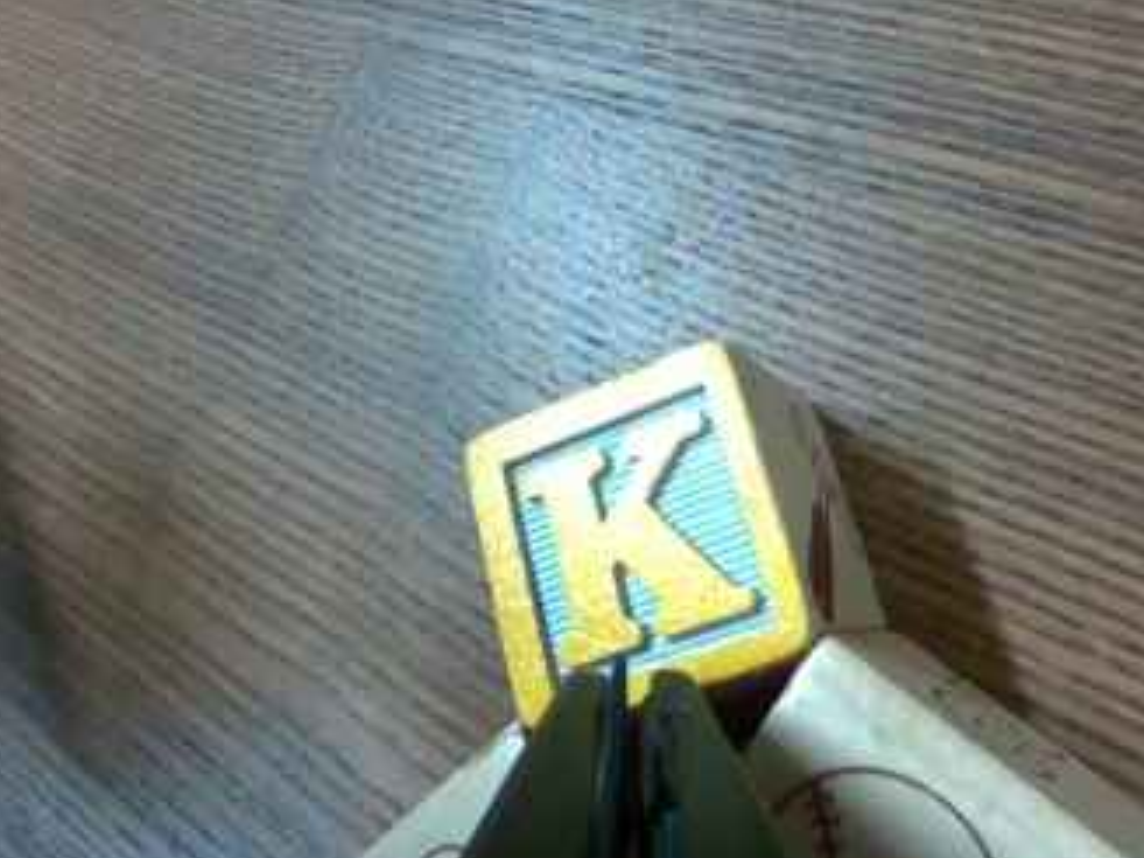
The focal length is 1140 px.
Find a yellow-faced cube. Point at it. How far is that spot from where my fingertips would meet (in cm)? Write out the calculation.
Where the fingertips would meet: pixel (630, 725), depth ≈ 9.5 cm
Yellow-faced cube: pixel (669, 544), depth ≈ 10.3 cm
Ahead = object depth - fingertip depth = 10.3 - 9.5 = 0.8 cm
Right of the fingertips ≈ 0.4 cm
Down from the fingertips ≈ -1.4 cm
Total distance = sqrt(ahead^2 + right^2 + down^2) = sqrt(0.8^2 + 0.4^2 + (-1.4)^2) = 1.7 cm
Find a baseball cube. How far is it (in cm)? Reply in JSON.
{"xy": [414, 849], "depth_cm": 10.6}
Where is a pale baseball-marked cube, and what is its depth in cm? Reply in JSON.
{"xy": [960, 835], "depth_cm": 8.7}
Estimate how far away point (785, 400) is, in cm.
11.9
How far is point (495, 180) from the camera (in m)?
0.160
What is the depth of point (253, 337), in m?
0.172
